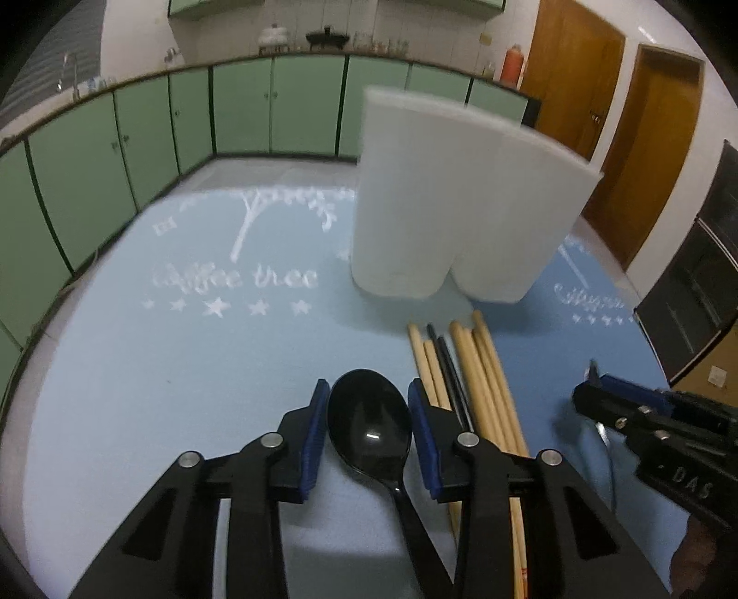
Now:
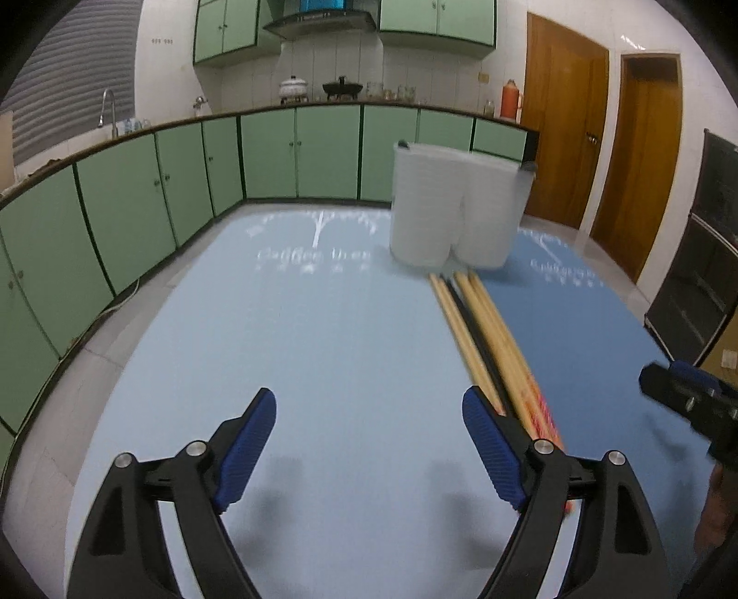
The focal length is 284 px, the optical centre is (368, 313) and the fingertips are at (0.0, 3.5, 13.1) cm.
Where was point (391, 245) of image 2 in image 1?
[352, 258]
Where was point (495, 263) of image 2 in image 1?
[514, 297]
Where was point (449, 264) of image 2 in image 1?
[444, 298]
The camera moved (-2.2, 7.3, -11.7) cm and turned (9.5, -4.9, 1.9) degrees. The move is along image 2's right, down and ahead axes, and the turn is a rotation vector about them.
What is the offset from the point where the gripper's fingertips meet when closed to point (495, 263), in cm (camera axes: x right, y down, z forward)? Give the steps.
Same point in image 1: (514, 297)
Lens distortion: small
Without the rotation = (514, 297) rotated by (-9.5, 4.9, -1.9) degrees = (547, 339)
Parallax in y = 339 - 263 = 76 px
Pixels from centre = 339 - 313 = 26 px
Depth = (focal length * move down - pixels from centre * move ahead) / parallax = (284 * 7.3 - 26 * (-11.7)) / 76 = (2073.2 - (-304.2)) / 76 = 2377.4 / 76 = 31.3 cm
Right of the camera: about 15.2 cm
Down from the camera: about -5.9 cm
From the fingertips = (right, down, depth) - fingertips = (15.2, -5.9, 31.3) - (0.0, 3.5, 13.1) = (15.2, -9.4, 18.2) cm
Would the fingertips close on that exact spot? no
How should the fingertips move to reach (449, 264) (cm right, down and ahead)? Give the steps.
Same point in image 1: (444, 298)
Lens distortion: small
Without the rotation = (444, 298) rotated by (-9.5, 4.9, -1.9) degrees = (471, 342)
Parallax in y = 342 - 264 = 78 px
Pixels from centre = 342 - 313 = 29 px
Depth = (focal length * move down - pixels from centre * move ahead) / parallax = (284 * 7.3 - 29 * (-11.7)) / 78 = (2073.2 - (-339.3)) / 78 = 2412.5 / 78 = 30.9 cm
Right of the camera: about 9.2 cm
Down from the camera: about -5.6 cm
From the fingertips = (right, down, depth) - fingertips = (9.2, -5.6, 30.9) - (0.0, 3.5, 13.1) = (9.2, -9.1, 17.8) cm
Would the fingertips close on that exact spot? no
